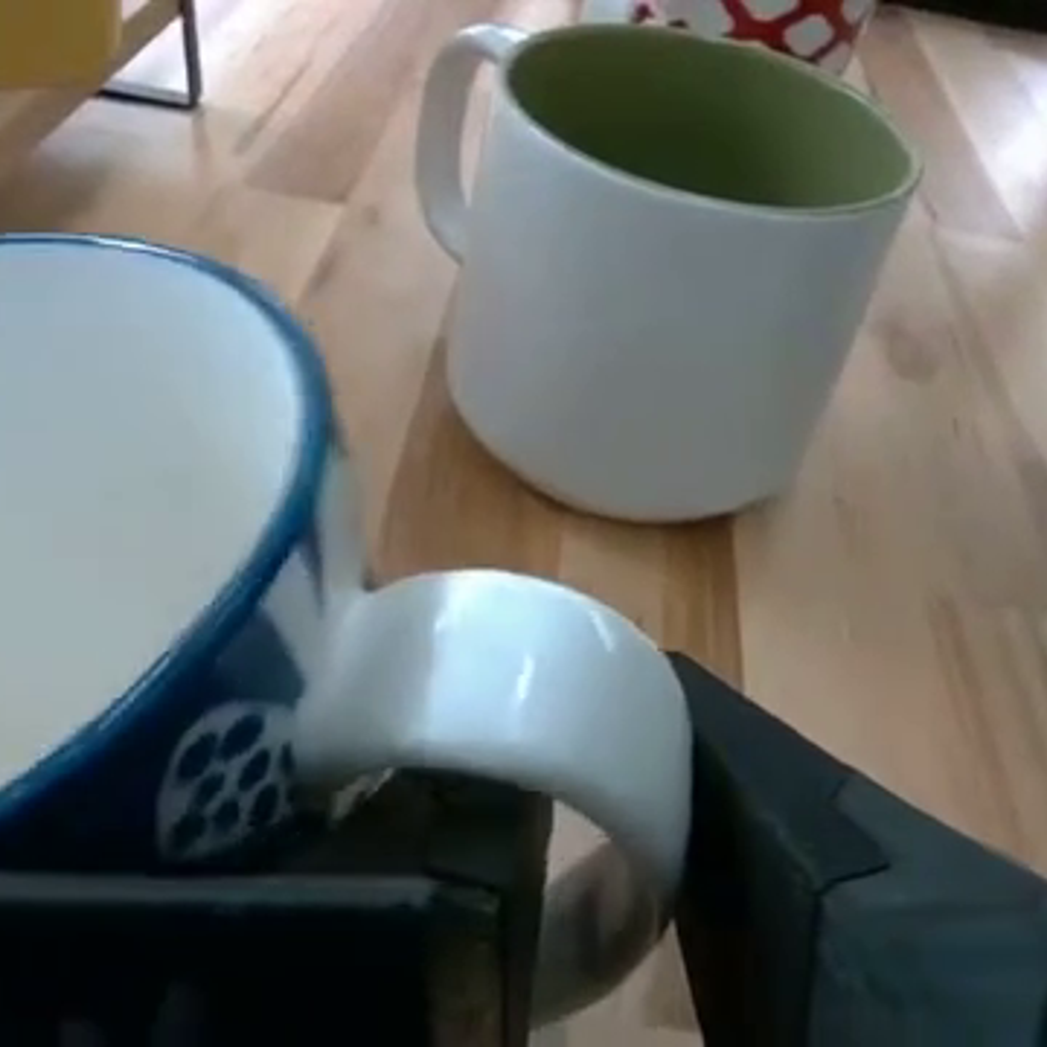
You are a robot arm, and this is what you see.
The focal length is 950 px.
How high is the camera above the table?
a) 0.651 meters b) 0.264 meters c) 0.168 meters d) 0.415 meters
c) 0.168 meters
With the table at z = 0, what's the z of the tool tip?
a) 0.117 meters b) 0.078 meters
b) 0.078 meters
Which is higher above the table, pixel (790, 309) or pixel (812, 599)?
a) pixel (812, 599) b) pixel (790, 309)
b) pixel (790, 309)
